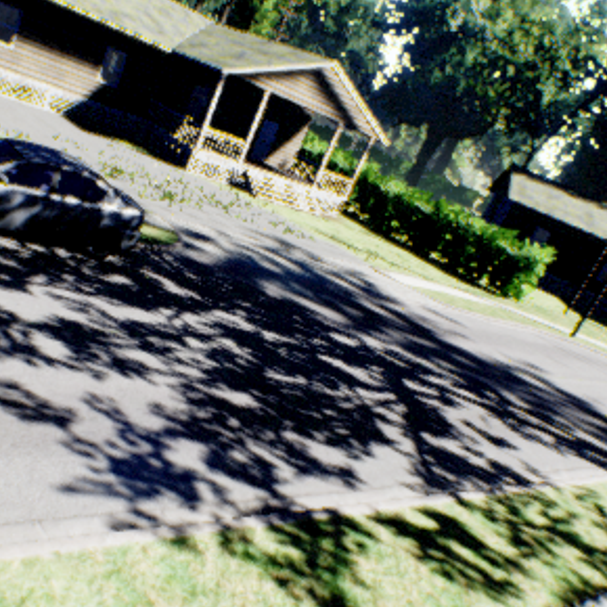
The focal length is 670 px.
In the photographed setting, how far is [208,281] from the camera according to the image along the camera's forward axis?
15.1 m

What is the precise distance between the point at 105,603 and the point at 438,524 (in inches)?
200

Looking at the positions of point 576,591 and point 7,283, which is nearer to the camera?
point 576,591

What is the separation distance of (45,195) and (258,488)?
7.30 m

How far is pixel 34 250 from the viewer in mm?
12221

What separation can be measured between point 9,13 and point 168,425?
3541 centimetres

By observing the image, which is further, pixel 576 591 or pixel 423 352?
pixel 423 352

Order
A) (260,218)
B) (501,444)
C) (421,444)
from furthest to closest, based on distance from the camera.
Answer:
(260,218), (501,444), (421,444)

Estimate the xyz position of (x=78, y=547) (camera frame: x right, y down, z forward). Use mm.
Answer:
(-1960, 2122, 5482)

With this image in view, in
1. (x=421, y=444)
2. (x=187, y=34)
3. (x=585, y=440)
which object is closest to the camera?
(x=421, y=444)

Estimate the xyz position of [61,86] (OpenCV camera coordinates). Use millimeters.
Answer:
(-10890, -9590, 29444)

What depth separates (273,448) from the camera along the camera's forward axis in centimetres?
903

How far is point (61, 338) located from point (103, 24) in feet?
80.3

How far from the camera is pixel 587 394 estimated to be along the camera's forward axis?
21.3 metres

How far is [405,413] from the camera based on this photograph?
1266cm

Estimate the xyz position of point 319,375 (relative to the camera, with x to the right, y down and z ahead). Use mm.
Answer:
(230, 1380, 12525)

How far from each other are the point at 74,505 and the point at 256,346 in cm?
662

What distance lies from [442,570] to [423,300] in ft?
55.9

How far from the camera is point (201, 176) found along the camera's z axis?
3040 centimetres

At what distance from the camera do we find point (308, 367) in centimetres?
1270

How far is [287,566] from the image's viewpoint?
259 inches

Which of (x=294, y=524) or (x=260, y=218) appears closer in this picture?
(x=294, y=524)

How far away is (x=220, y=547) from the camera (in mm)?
6376
